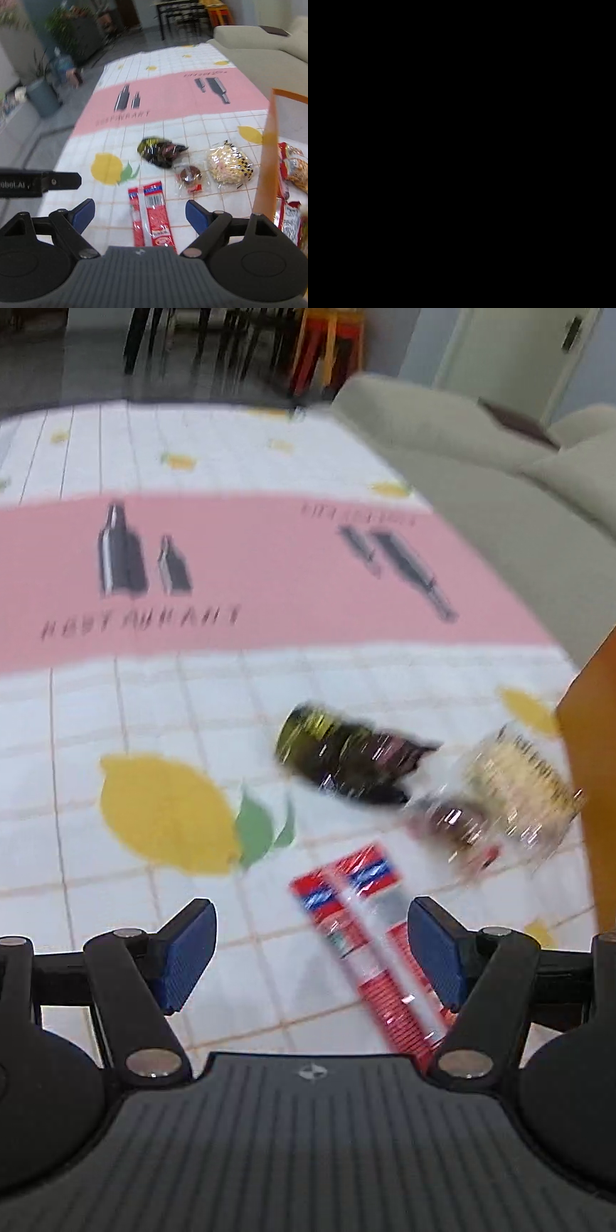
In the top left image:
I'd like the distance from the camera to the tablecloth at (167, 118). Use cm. 43.9
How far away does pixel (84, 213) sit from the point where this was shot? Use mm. 102
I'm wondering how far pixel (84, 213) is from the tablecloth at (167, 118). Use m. 0.368
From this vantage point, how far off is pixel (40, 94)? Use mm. 1434
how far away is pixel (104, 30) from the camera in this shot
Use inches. 158.6
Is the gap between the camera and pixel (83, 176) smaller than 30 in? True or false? true
